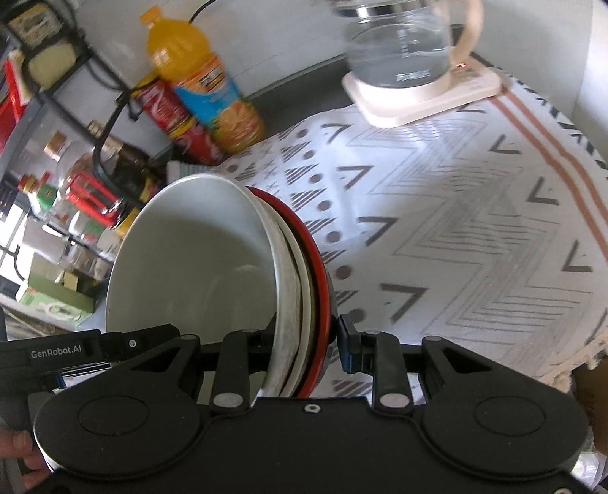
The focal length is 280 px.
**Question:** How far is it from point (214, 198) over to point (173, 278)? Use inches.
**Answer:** 2.8 in

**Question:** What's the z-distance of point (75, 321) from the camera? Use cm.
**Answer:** 45.8 cm

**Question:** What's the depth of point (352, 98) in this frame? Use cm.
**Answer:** 40.9 cm

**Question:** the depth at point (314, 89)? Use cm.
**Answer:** 44.0 cm

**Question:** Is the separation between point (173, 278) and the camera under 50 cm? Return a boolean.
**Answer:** True

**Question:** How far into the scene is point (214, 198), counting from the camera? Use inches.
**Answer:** 6.2 in

